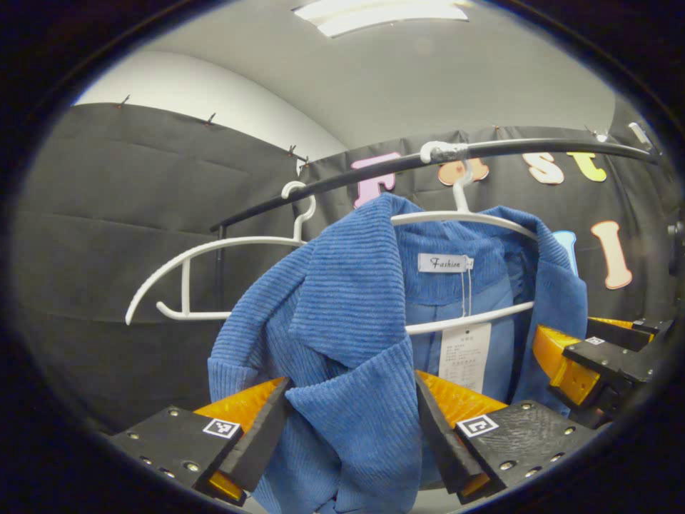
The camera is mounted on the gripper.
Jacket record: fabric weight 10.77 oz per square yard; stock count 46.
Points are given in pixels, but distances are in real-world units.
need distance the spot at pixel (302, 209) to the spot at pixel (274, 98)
151.5 cm
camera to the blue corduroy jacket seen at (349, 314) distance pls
12.9 cm
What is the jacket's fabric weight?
The jacket's fabric weight is 10.77 oz per square yard.
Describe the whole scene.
A blue corduroy jacket hangs on a white hanger from a dark rail, with an empty white hanger beside it. Black gripper jaws with orange parts reach in from the bottom and right. Behind them is a dark cloth backdrop with colorful letters on it, under a pale ceiling with a light.
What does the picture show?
It shows robotic grippers around a blue corduroy jacket hanging on a white hanger from a rail.
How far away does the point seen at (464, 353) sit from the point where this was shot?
18.0 cm
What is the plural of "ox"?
The plural of "ox" is "oxen".
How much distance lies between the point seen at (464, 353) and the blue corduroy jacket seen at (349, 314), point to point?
14.3 cm
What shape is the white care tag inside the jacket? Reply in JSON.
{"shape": "rectangular"}
